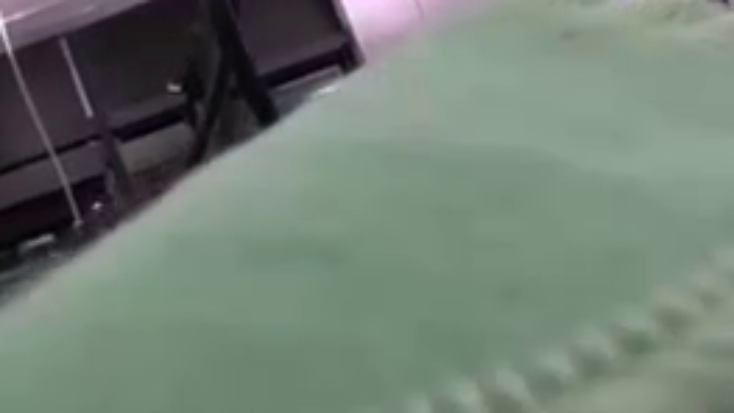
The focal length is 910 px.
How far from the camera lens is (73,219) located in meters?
4.431

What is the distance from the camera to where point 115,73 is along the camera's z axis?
4.639 m

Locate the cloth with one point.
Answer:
[420, 366]

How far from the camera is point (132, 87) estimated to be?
4642 millimetres

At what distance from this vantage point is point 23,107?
449.5 centimetres

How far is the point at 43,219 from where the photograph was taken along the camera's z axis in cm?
440.6
